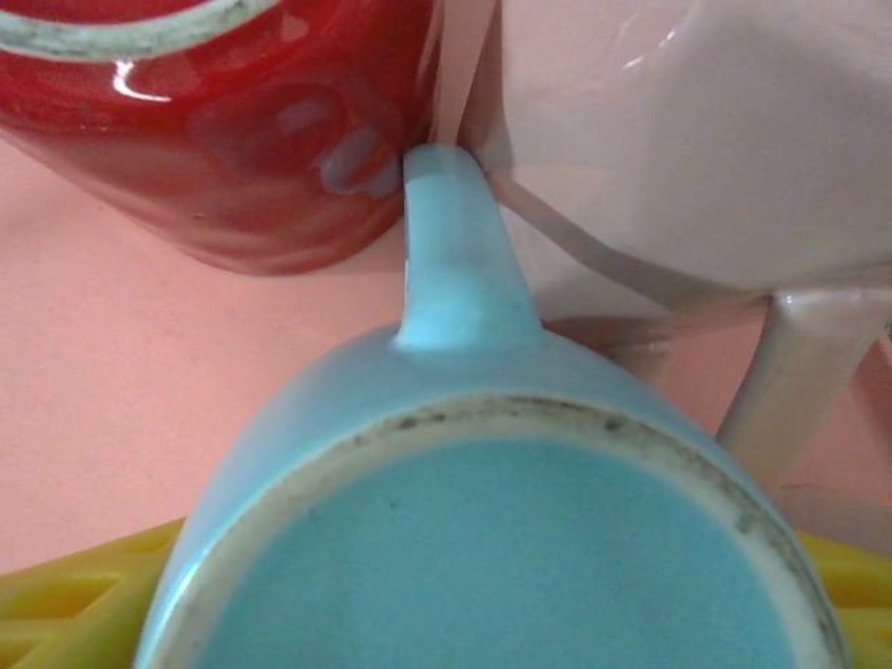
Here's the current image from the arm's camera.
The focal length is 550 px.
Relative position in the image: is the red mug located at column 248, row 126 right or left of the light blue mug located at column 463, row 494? left
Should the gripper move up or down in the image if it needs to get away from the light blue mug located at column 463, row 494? down
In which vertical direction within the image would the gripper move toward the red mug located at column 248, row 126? up
